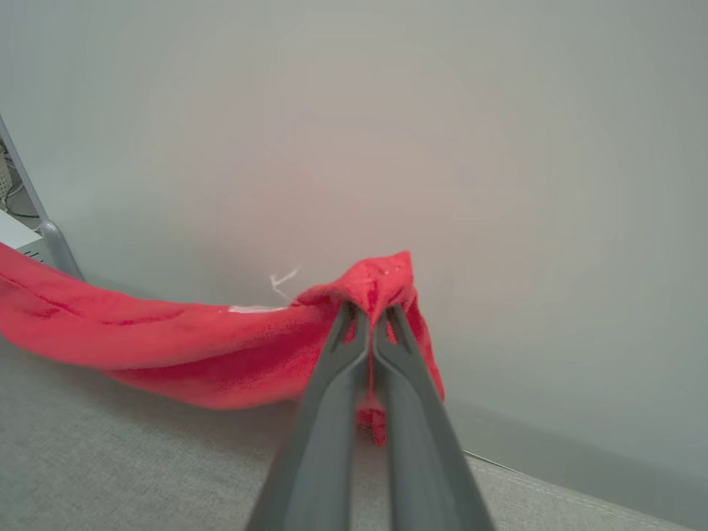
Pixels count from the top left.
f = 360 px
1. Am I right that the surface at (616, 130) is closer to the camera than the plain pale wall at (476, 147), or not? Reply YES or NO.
YES
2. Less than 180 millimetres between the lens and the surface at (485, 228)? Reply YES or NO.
NO
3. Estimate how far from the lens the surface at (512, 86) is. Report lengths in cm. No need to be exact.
about 25 centimetres
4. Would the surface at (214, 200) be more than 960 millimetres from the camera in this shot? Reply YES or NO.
NO
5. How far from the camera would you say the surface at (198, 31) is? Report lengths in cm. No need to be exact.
about 31 centimetres
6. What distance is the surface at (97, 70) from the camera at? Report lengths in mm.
about 370 millimetres
